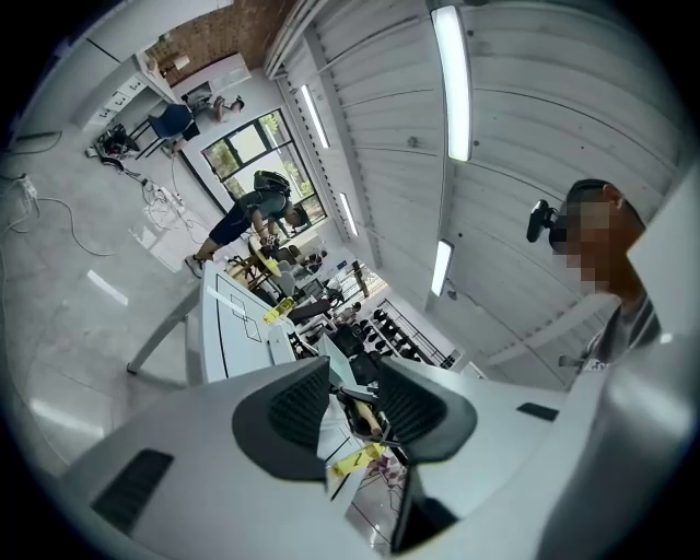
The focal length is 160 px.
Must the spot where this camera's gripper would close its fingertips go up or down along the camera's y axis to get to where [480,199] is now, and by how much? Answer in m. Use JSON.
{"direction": "up", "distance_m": 0.939}

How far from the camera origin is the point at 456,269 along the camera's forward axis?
248.8 cm

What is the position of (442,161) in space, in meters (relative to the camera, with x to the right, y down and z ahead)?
(0.894, -1.177, 1.321)

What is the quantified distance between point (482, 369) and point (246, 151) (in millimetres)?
7658

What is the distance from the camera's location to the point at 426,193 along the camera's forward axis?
207.1cm

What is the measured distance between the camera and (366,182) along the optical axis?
304.3 cm

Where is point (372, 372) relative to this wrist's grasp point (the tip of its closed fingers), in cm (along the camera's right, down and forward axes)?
(31.5, 144.9, 234.6)

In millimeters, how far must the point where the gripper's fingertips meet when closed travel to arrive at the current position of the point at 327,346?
471

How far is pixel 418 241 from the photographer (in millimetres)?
2930

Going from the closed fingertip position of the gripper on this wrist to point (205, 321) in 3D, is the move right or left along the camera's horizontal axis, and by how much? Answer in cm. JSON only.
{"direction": "left", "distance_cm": 36.4}

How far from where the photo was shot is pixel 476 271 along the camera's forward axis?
213.5cm

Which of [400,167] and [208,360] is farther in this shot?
[400,167]

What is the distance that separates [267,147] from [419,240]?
4415mm

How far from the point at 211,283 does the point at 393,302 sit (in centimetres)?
516.7

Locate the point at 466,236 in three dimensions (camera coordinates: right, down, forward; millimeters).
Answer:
(1539, -577, 1944)

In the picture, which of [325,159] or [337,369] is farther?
[325,159]

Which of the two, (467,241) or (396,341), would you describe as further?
(396,341)

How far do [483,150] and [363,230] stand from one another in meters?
3.37

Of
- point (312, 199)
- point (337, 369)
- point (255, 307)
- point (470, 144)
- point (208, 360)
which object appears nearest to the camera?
point (208, 360)

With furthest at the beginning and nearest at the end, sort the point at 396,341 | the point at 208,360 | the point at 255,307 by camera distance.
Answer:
the point at 396,341
the point at 255,307
the point at 208,360

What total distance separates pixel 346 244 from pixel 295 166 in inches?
114.58

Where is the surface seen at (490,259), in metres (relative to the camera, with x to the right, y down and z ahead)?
(1.818, -0.260, 1.804)

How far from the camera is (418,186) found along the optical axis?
6.897 feet

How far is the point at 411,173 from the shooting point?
2035 millimetres

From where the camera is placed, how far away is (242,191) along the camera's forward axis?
3693 millimetres

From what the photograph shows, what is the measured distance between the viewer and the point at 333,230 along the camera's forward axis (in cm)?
528.1

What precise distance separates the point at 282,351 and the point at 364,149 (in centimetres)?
316.9
